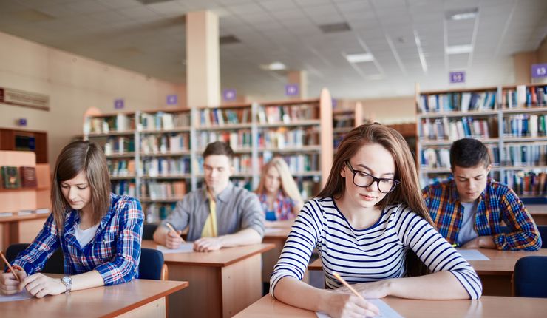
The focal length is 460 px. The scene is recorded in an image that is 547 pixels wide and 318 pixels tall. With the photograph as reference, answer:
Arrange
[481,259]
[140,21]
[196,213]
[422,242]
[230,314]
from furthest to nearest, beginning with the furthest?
[140,21] → [196,213] → [230,314] → [481,259] → [422,242]

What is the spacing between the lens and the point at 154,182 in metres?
7.44

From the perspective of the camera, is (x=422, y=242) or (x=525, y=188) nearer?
(x=422, y=242)

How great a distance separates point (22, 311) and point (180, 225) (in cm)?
176

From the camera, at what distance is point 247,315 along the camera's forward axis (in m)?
1.40

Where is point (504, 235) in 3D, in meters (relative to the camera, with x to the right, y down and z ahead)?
(1.27, 0.42, 2.51)

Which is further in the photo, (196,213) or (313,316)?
(196,213)

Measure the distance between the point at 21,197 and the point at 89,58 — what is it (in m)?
4.70

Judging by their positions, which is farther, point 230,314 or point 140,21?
point 140,21

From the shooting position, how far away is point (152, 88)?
1178 cm

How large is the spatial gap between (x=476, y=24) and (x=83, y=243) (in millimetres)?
7875

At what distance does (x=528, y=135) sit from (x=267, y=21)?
4265 millimetres

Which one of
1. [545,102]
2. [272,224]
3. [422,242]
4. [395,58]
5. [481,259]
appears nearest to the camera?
[422,242]

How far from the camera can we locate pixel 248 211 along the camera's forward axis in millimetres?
3221

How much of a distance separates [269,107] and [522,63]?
6724mm

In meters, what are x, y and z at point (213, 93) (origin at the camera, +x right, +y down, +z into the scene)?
(-0.96, -1.04, 7.31)

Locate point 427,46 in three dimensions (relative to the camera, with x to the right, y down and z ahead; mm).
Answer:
(3164, -2315, 9422)

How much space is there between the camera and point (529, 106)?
230 inches

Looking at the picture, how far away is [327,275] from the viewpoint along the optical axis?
5.90 feet

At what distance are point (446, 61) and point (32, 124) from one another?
9.03 meters

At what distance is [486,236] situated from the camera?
2.64 m

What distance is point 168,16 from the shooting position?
7.29m

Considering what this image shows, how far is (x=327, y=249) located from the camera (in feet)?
5.63
